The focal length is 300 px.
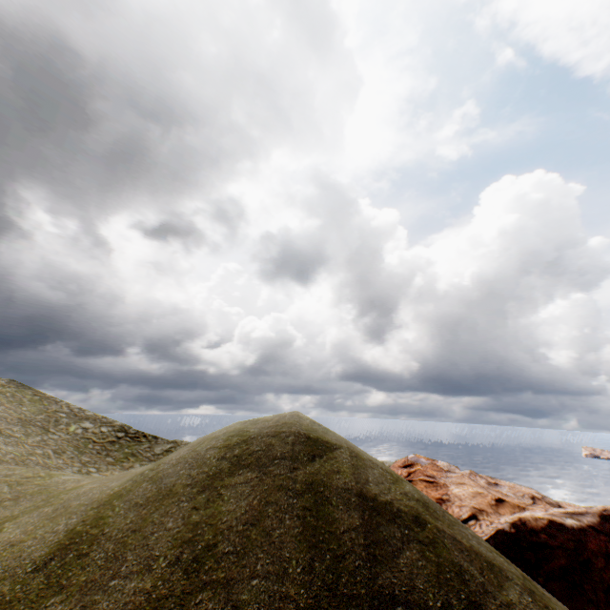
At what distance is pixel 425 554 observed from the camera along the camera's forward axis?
760cm

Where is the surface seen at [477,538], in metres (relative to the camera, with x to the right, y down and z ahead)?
(5.45, 7.37, 9.61)

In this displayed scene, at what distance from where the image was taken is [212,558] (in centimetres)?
690

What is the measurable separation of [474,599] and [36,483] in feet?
51.9

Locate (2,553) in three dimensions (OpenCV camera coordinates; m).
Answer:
(-7.36, 6.04, 7.42)

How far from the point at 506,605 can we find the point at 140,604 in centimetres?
809

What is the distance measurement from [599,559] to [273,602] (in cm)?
1774

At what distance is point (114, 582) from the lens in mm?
6469

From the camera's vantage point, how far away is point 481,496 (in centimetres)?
1741

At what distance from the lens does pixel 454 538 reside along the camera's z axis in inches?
333

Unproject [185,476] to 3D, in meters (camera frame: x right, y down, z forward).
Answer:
(-3.74, 5.35, 9.54)

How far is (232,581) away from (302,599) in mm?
1513

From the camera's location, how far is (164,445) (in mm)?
32438

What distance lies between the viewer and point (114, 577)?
6.59 metres

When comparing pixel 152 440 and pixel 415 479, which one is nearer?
pixel 415 479

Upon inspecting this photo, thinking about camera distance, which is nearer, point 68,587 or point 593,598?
point 68,587

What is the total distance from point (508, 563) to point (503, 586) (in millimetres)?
2098

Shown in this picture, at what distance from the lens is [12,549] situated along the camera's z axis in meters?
7.51

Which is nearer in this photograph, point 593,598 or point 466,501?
point 593,598

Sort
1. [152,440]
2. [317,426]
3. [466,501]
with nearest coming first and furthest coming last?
[317,426], [466,501], [152,440]

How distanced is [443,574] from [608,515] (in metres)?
16.1

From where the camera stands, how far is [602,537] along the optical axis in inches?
596

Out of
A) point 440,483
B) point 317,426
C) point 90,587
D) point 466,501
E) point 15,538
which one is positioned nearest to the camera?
point 90,587
